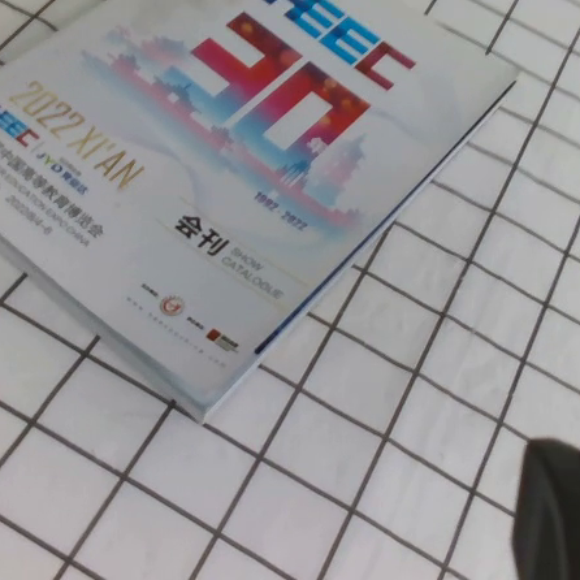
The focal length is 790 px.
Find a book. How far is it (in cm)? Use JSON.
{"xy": [184, 163], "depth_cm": 42.2}
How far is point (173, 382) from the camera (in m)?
0.361
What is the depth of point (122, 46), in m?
0.450
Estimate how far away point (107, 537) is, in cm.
33.6
